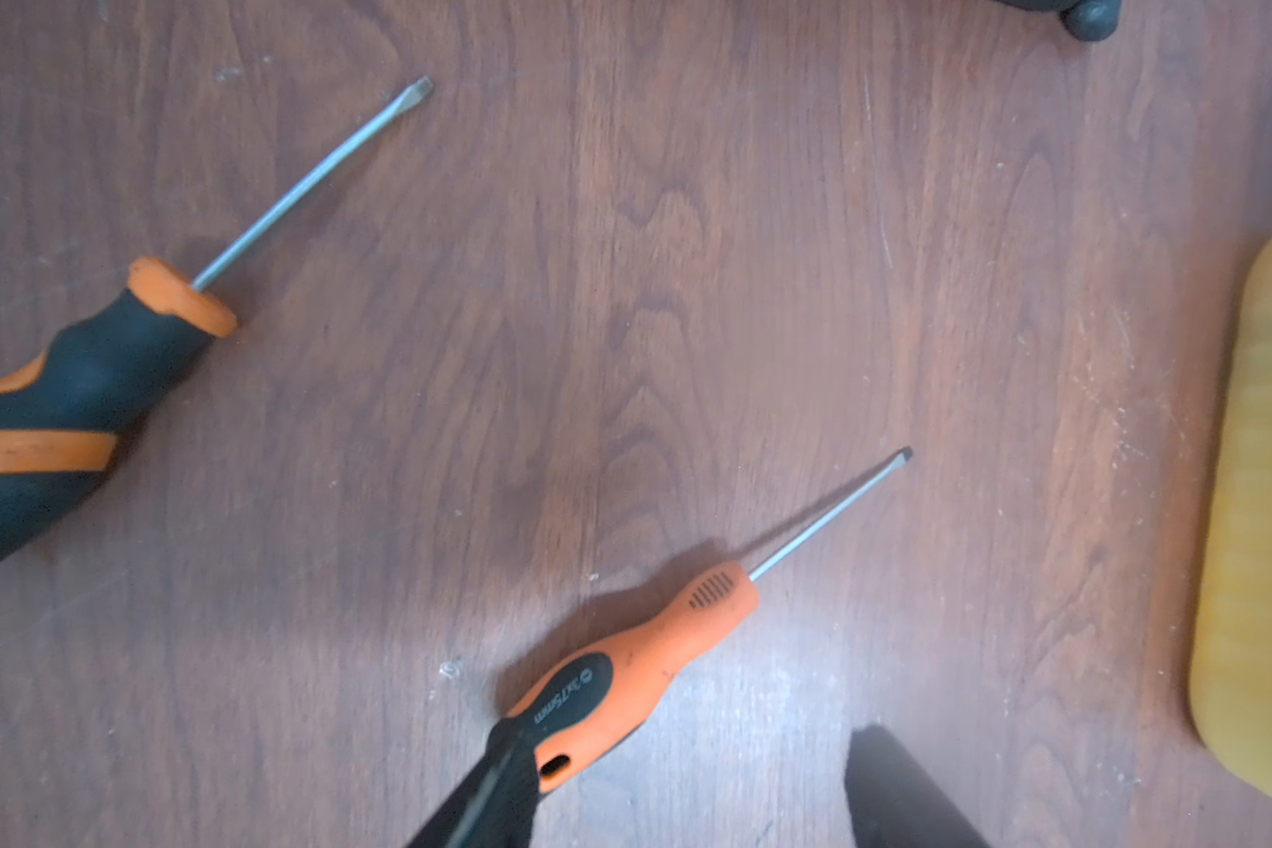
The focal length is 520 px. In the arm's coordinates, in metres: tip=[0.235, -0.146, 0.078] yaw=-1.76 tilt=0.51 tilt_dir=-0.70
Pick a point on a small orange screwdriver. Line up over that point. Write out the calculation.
Small orange screwdriver: pixel (632, 666)
Spot straight below the gripper: (648, 642)
Error right in the image ≈ -0.004 m
Error up in the image ≈ -0.005 m
Image right, in the arm's axes = (cos(yaw), sin(yaw)) = (cos(-1.76), sin(-1.76)) = (-0.188, -0.982)
Image up, in the arm's axes = (-sin(yaw), cos(yaw)) = (0.982, -0.188)
Move = error right * image right + error up * image up = -0.004 * (-0.188, -0.982) + (-0.005) * (0.982, -0.188) = (-0.004, 0.005) m
New position = tip + move = (0.235, -0.146) + (-0.004, 0.005) = (0.231, -0.141) m
Distance to move = sqrt((-0.004)^2 + 0.005^2) = 0.006 m
Lined up already (within 0.02 m)? 0.006 < 0.02, so yes
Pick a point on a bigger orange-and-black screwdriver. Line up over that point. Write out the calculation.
Bigger orange-and-black screwdriver: pixel (85, 373)
Spot straight below the gripper: (648, 642)
Error right in the image ≈ -0.120 m
Error up in the image ≈ 0.067 m
Image right, in the arm's axes = (cos(yaw), sin(yaw)) = (cos(-1.76), sin(-1.76)) = (-0.188, -0.982)
Image up, in the arm's axes = (-sin(yaw), cos(yaw)) = (0.982, -0.188)
Move = error right * image right + error up * image up = -0.120 * (-0.188, -0.982) + 0.067 * (0.982, -0.188) = (0.088, 0.105) m
New position = tip + move = (0.235, -0.146) + (0.088, 0.105) = (0.323, -0.041) m
Distance to move = sqrt(0.088^2 + 0.105^2) = 0.137 m
Lined up already (within 0.02 m)? 0.137 >= 0.02, so no
